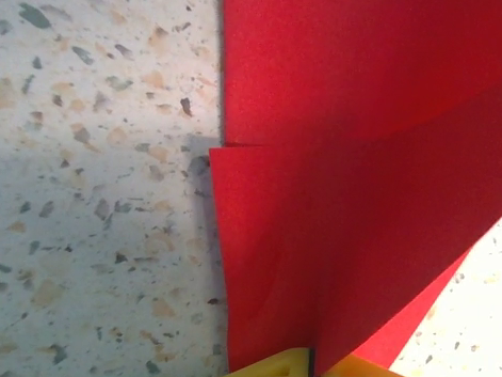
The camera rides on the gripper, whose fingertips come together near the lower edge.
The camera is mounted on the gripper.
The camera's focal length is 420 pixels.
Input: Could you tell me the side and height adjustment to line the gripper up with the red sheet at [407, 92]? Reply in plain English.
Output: 22 mm right and 54 mm up, roughly.
